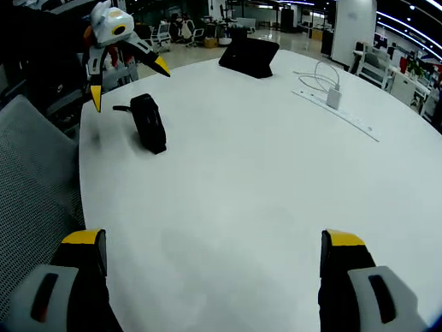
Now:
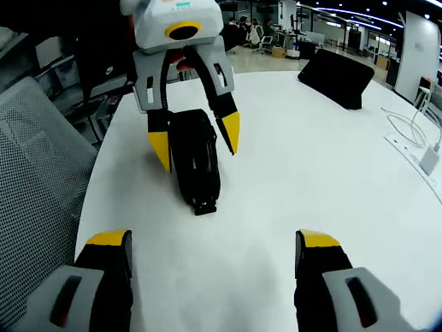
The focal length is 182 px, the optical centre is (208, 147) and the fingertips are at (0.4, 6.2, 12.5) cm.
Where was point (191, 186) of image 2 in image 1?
[149, 137]
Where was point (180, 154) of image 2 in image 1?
[139, 115]
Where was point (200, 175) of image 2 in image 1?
[152, 128]
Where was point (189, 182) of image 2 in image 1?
[146, 134]
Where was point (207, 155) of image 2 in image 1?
[154, 114]
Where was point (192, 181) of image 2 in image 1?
[148, 133]
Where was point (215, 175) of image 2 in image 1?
[162, 128]
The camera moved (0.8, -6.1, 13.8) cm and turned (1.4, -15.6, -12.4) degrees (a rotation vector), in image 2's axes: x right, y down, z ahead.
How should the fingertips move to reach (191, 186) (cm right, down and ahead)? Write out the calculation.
Same point in image 1: (149, 137)
Lens distortion: too large to triangulate
Estimated depth ≈ 17.7 cm
Right of the camera = (x - centre x) × depth / focal length = (191 - 208) × 17.7 / 182 = -1.7 cm
Down from the camera = (y - centre y) × depth / focal length = (186 - 147) × 17.7 / 182 = 3.8 cm
Offset = (right, down, depth) - fingertips = (-1.7, 3.8, 17.7) - (0.4, 6.2, 12.5) = (-2.1, -2.4, 5.2) cm
Would closing now pinch that exact spot? no
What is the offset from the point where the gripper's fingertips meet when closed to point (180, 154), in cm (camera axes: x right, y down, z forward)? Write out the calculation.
Same point in image 1: (139, 115)
Lens distortion: too large to triangulate
Estimated depth ≈ 17.1 cm
Right of the camera = (x - centre x) × depth / focal length = (180 - 208) × 17.1 / 182 = -2.6 cm
Down from the camera = (y - centre y) × depth / focal length = (154 - 147) × 17.1 / 182 = 0.7 cm
Offset = (right, down, depth) - fingertips = (-2.6, 0.7, 17.1) - (0.4, 6.2, 12.5) = (-3.0, -5.5, 4.6) cm
Would closing now pinch that exact spot? no
